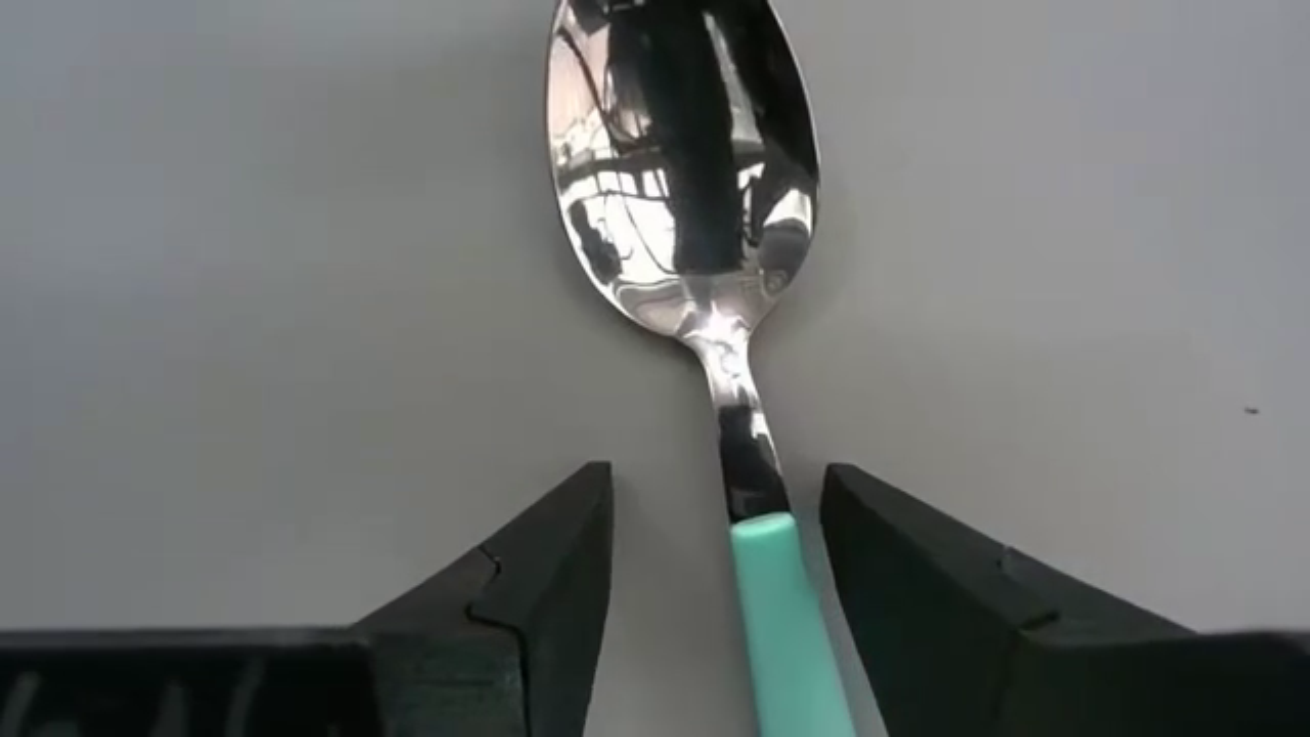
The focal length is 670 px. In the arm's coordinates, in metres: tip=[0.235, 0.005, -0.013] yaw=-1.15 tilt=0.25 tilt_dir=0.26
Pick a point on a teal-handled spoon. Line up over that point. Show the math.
Teal-handled spoon: at (696, 187)
Going straight down, the gripper lands at: (722, 490)
Error right in the picture ~ -0.006 m
Error up in the picture ~ 0.046 m
Picture right, in the arm's axes = (cos(yaw), sin(yaw)) = (cos(-1.15), sin(-1.15)) = (0.408, -0.913)
Picture up, in the arm's axes = (-sin(yaw), cos(yaw)) = (0.913, 0.408)
Move = error right * picture right + error up * picture up = -0.006 * (0.408, -0.913) + 0.046 * (0.913, 0.408) = (0.040, 0.024) m
Target = tip + move = (0.235, 0.005) + (0.040, 0.024) = (0.275, 0.029) m
Length of the move = sqrt(0.040**2 + 0.024**2) = 0.047 m
Lined up before moving (within 0.02 m)? 0.047 >= 0.02, so no
